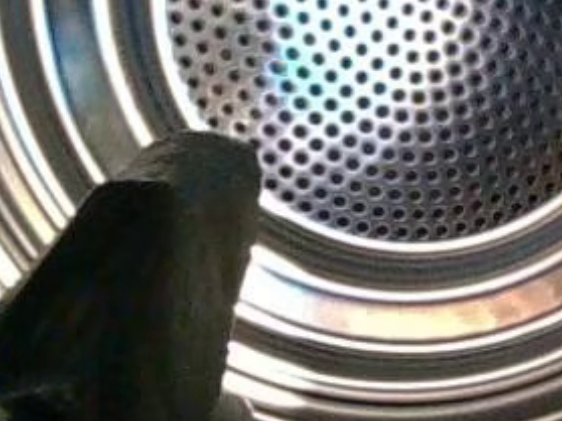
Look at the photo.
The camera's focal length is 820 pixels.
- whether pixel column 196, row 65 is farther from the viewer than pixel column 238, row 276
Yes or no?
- yes
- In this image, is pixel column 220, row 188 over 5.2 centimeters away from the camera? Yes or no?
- yes
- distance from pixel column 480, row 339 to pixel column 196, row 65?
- 24.1 centimeters
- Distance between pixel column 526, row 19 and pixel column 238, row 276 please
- 43.6 centimeters
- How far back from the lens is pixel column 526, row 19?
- 48.5 centimeters
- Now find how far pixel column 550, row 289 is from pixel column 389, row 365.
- 11.3 centimeters
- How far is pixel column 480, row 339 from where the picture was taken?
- 50.0 centimeters
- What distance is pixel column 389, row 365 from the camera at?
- 50.2 centimeters
